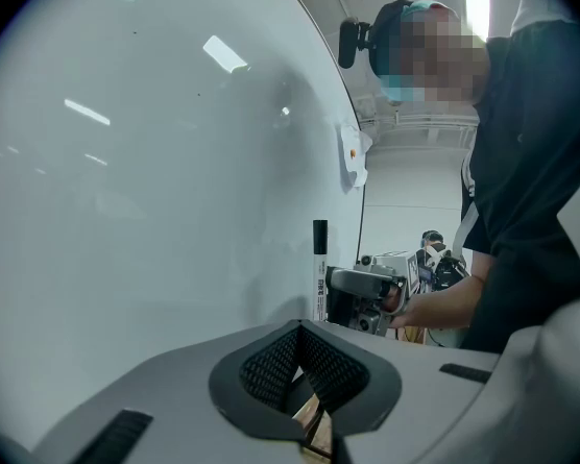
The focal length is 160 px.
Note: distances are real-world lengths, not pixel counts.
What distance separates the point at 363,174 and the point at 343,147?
0.25 metres

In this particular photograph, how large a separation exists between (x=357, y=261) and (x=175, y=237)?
66.7cm

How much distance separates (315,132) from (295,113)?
0.07 meters

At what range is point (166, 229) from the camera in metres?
0.10

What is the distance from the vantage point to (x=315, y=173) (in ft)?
0.92

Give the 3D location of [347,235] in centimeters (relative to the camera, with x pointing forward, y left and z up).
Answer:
(48.8, -18.7, -0.9)

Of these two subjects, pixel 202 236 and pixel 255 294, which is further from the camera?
pixel 255 294

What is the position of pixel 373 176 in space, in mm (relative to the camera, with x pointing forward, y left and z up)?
(2201, -1290, 873)

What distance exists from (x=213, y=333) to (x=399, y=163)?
282.6 centimetres

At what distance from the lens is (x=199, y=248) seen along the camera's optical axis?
0.387ft

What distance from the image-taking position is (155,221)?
90mm

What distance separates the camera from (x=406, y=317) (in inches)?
8.91

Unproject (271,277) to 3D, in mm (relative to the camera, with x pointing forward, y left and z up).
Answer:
(192, 23, -58)

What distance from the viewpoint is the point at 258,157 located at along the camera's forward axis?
16.5 cm

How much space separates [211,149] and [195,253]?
0.09 metres

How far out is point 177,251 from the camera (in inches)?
4.06

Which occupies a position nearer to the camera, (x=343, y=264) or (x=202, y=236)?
(x=202, y=236)

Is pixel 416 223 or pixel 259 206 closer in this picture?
pixel 259 206

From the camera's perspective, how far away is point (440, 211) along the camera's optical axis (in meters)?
1.57

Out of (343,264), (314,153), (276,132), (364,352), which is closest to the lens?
(364,352)

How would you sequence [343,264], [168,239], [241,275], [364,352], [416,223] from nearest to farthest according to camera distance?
[364,352] < [168,239] < [241,275] < [343,264] < [416,223]

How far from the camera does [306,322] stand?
9.7cm

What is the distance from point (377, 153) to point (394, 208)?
101.1cm
